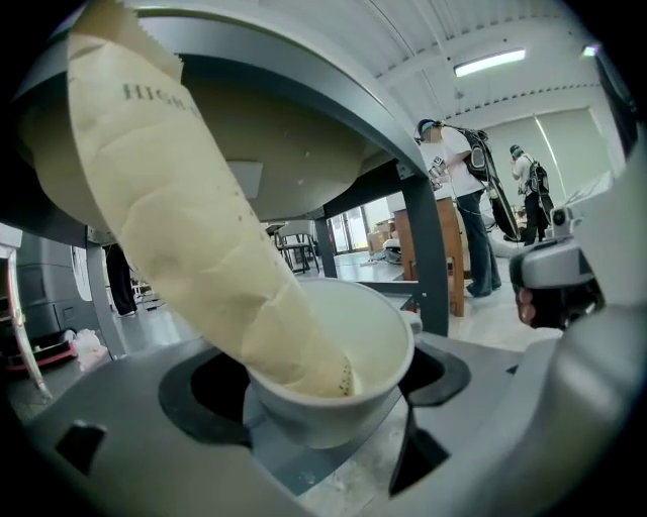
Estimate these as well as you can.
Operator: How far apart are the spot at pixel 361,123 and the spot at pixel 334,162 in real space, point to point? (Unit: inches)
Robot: 3.3 inches
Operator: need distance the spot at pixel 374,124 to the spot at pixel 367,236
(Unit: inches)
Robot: 145.0 inches
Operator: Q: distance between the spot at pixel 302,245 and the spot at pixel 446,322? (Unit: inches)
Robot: 69.9 inches
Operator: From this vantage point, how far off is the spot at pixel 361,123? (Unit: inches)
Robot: 4.2 inches
